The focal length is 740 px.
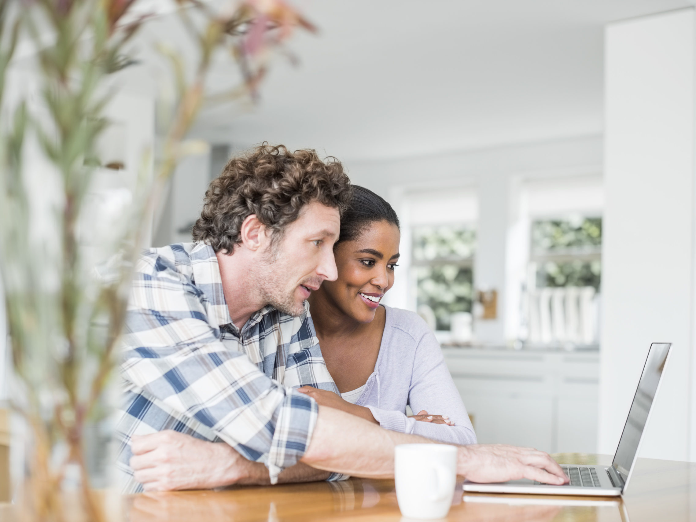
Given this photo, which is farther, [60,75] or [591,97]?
[591,97]

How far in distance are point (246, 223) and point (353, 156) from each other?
18.8 ft

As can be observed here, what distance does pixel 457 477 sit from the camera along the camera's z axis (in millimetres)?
1360

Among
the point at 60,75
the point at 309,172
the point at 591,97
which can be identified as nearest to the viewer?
the point at 60,75

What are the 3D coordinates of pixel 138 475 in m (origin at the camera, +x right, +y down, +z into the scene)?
(-0.32, 0.33, 1.15)

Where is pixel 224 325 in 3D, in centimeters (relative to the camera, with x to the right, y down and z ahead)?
(-25, 13, 149)

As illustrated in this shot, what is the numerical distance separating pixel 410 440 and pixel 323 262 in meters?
0.53

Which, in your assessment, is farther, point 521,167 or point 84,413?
point 521,167

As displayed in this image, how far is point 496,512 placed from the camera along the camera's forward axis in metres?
1.03

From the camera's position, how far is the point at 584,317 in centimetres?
600

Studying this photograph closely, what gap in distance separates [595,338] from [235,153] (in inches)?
184

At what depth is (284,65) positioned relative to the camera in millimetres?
4349

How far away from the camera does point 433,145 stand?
662cm

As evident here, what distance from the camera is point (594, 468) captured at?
1.44m

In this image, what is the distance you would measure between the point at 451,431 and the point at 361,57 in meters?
3.29

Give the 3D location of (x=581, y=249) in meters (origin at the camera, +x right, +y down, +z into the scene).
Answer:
(2.04, -0.10, 6.39)

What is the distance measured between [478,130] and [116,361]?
5.77 m

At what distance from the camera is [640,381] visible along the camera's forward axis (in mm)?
1421

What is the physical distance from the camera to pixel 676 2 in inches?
134

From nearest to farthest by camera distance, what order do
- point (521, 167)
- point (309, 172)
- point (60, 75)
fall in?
point (60, 75) → point (309, 172) → point (521, 167)

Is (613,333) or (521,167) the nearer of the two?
(613,333)

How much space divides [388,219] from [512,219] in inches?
188

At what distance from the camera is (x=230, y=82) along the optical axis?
4929 millimetres
